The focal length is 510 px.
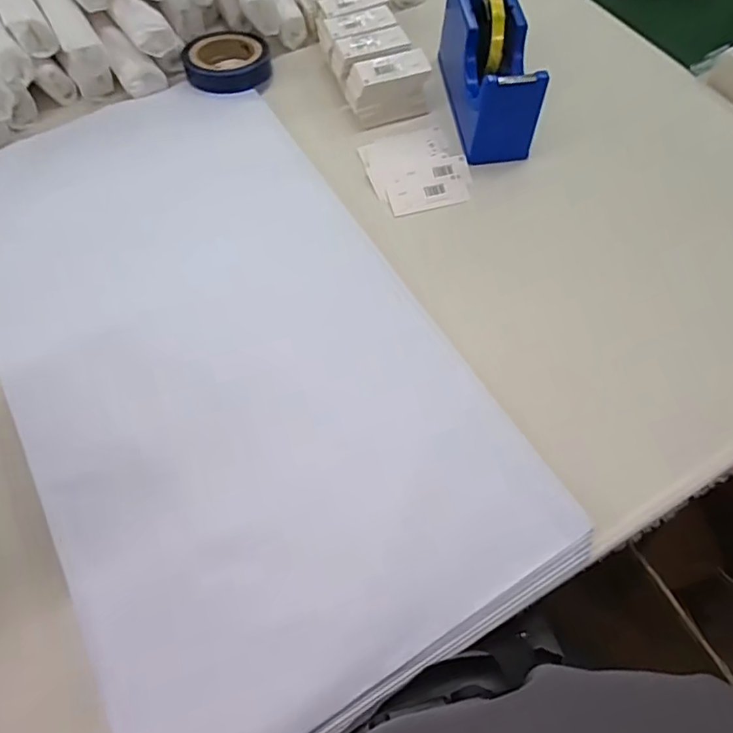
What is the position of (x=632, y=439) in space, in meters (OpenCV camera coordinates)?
(0.275, 0.075, 0.531)

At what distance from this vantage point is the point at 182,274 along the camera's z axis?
0.54m

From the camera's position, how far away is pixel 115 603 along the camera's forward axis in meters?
0.40

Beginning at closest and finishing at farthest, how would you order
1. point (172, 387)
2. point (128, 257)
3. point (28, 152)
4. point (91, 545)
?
point (91, 545), point (172, 387), point (128, 257), point (28, 152)

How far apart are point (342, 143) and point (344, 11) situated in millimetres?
186

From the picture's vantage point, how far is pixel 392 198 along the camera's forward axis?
59.3 cm

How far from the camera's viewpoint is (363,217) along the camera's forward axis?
1.922 ft

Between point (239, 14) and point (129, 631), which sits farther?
point (239, 14)

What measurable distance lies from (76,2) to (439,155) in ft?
1.66

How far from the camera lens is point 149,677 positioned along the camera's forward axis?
38.4 centimetres

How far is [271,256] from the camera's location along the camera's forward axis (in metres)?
0.56

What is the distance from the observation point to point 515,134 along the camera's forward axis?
594 mm

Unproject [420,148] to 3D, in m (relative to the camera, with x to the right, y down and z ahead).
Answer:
(0.066, -0.266, 0.628)

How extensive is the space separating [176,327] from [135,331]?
0.04 meters

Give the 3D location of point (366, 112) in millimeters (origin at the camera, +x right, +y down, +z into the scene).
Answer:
(0, -311, 628)

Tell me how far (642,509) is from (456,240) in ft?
1.12

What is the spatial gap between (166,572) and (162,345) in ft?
0.68

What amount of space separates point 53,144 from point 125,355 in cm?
33.6

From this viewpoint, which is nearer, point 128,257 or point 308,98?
point 128,257

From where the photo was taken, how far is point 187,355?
0.50 metres

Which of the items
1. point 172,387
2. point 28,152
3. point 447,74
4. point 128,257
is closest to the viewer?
point 172,387

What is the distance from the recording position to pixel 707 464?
490 mm

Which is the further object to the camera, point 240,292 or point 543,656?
point 240,292
